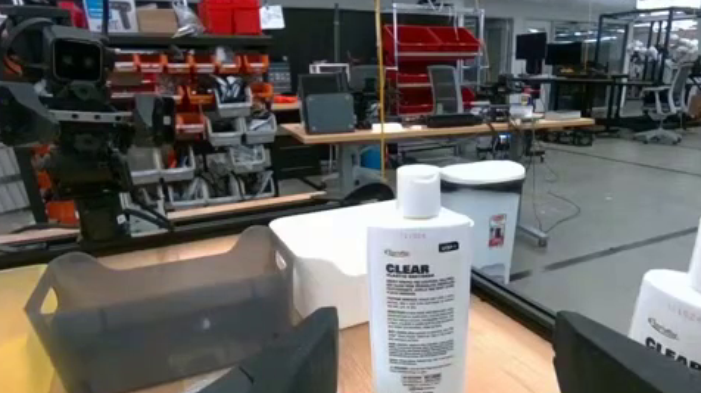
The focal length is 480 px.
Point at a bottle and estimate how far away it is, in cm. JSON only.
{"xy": [416, 298], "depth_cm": 30.2}
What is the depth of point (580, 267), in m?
2.780
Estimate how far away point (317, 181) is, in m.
4.442
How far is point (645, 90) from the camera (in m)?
5.616
